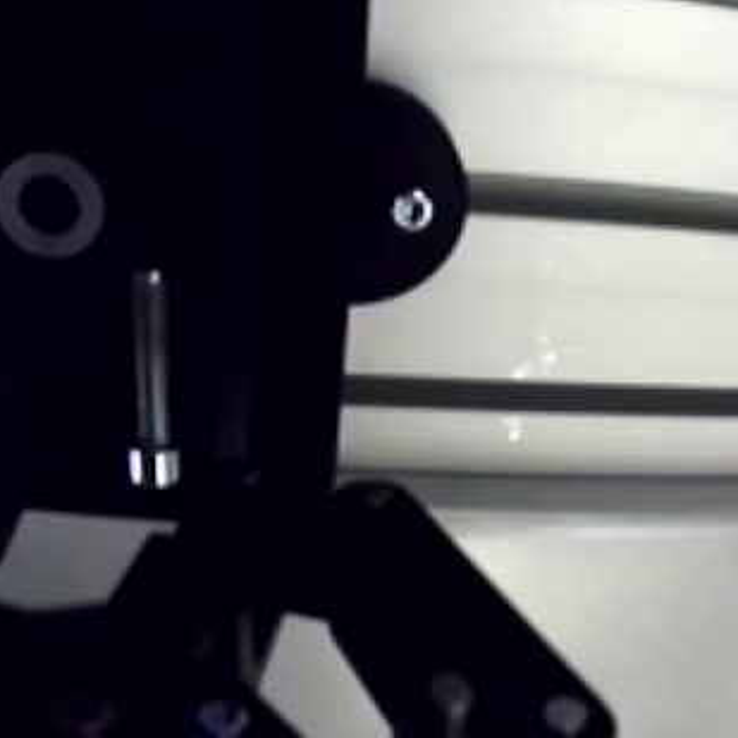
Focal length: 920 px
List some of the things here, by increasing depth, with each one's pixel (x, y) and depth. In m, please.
- silver bolt: [411, 211]; 0.176 m
- silver screw: [154, 459]; 0.202 m

